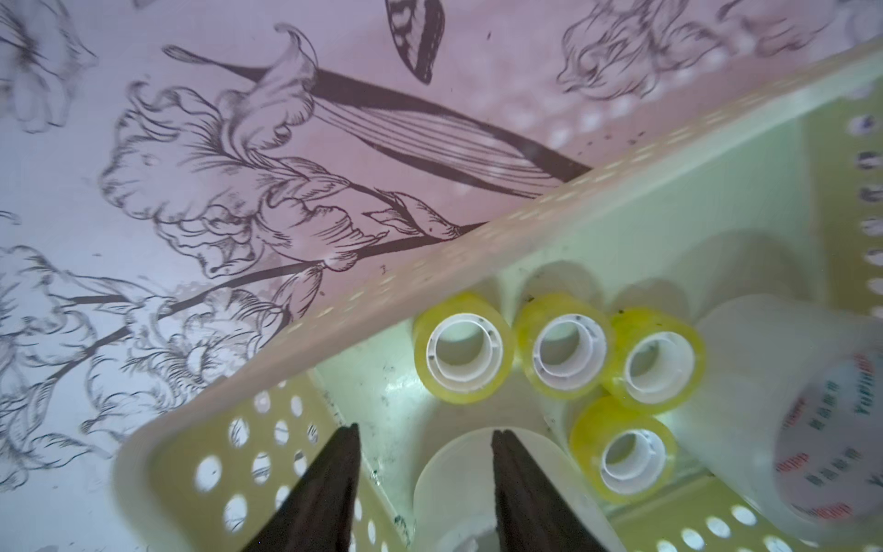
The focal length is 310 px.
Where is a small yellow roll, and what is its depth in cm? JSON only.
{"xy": [565, 380], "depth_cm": 15.3}
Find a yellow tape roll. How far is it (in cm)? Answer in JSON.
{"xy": [464, 382], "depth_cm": 14.8}
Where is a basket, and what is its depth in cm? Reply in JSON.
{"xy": [743, 202], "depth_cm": 15.5}
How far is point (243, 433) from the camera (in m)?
0.104
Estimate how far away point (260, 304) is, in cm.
14.8
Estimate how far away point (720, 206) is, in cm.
15.4
